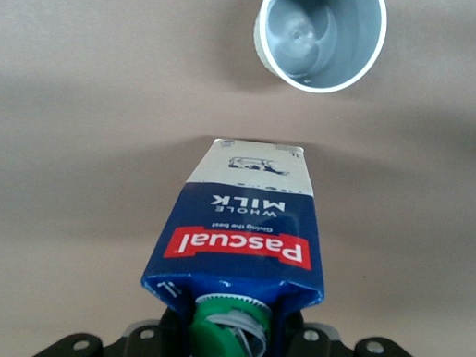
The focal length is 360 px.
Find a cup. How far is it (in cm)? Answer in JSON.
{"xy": [321, 27], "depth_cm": 31.3}
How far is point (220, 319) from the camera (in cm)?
12.6
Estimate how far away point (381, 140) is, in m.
0.349
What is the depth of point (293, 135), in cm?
34.2
